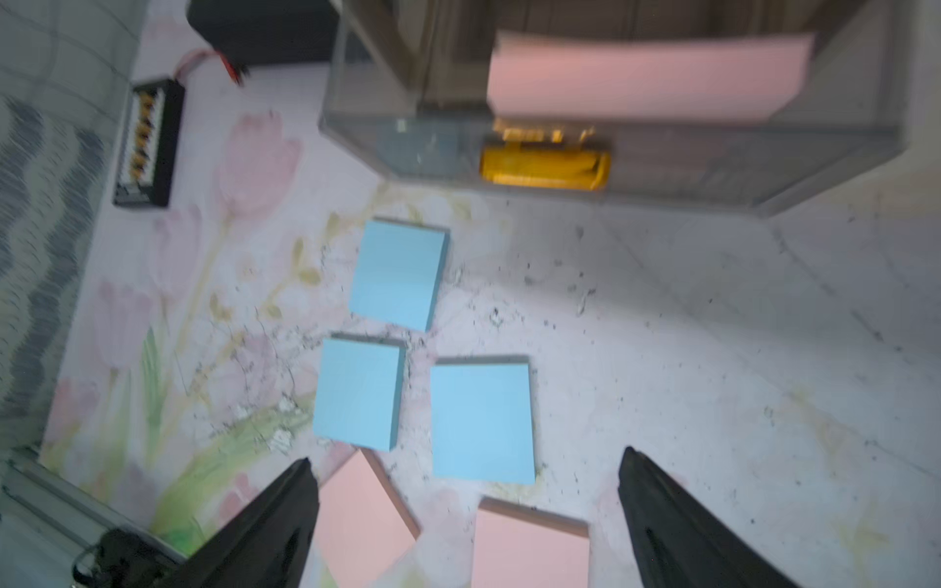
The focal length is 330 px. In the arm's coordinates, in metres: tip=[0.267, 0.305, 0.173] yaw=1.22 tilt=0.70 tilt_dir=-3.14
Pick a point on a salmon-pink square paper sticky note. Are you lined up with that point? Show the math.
Salmon-pink square paper sticky note: at (531, 548)
Where the gripper would land, going straight down: (525, 404)
Offset right in the image ~ 0.000 m
Offset up in the image ~ -0.088 m
Image right, in the arm's axes = (cos(yaw), sin(yaw)) = (cos(1.22), sin(1.22)) = (0.344, 0.939)
Image up, in the arm's axes = (-sin(yaw), cos(yaw)) = (-0.939, 0.344)
Move = offset right * image right + offset up * image up = 0.000 * (0.344, 0.939) + (-0.088) * (-0.939, 0.344) = (0.083, -0.030) m
Goal = tip + move = (0.267, 0.305) + (0.083, -0.030) = (0.350, 0.275) m
Distance to move = sqrt(0.083**2 + (-0.030)**2) = 0.088 m
Lined up (within 0.02 m)? 0.088 >= 0.02, so no
